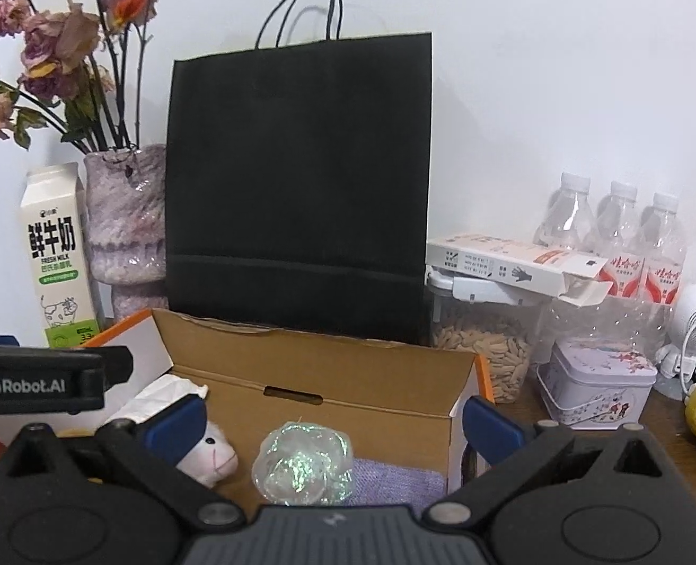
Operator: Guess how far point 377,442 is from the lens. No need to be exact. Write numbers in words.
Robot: Two hundred ninety-nine millimetres
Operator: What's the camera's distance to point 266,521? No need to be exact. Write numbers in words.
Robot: Fifty-one millimetres
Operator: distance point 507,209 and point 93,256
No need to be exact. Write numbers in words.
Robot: Four hundred sixty millimetres
